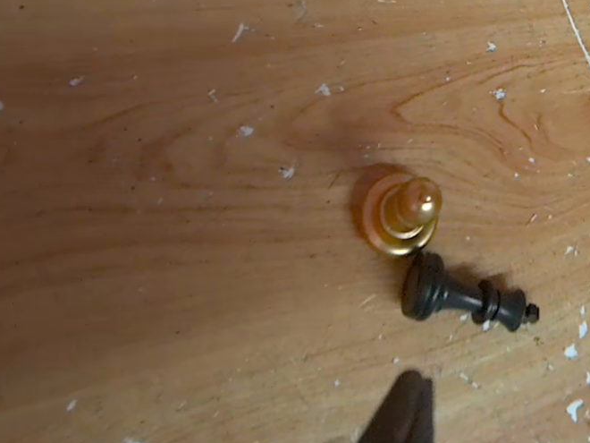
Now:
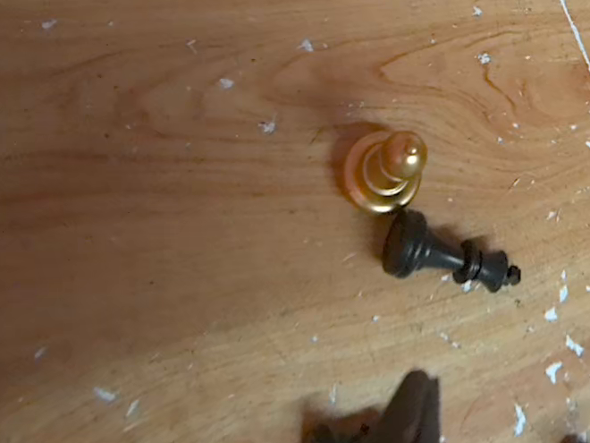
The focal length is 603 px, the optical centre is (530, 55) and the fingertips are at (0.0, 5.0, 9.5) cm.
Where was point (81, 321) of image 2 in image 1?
[111, 372]
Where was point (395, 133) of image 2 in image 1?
[411, 177]
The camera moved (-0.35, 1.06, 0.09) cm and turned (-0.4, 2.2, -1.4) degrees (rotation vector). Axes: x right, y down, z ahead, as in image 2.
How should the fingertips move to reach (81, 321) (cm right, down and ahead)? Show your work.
Same point in image 1: (111, 372)
Lens distortion: small, but non-square pixels can throw off triangulation
Depth ≈ 15.5 cm
Right of the camera ≈ -11.6 cm
Down from the camera ≈ 6.4 cm
From the fingertips = (right, down, depth) − fingertips = (-11.6, 6.4, 15.5) − (0.0, 5.0, 9.5) = (-11.6, 1.4, 6.0) cm
Would closing now pinch that exact spot? no
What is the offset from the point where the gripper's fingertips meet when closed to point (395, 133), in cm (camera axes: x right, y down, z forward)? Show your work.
Same point in image 1: (411, 177)
Lens distortion: small, but non-square pixels can throw off triangulation
Depth ≈ 17.1 cm
Right of the camera = (x − centre x) × depth ÷ focal length = (395 − 530) × 17.1 ÷ 603 = -3.8 cm
Down from the camera = (y − centre y) × depth ÷ focal length = (133 − 55) × 17.1 ÷ 603 = 2.2 cm
From the fingertips = (right, down, depth) − fingertips = (-3.8, 2.2, 17.1) − (0.0, 5.0, 9.5) = (-3.8, -2.8, 7.6) cm
Would closing now pinch that exact spot? no
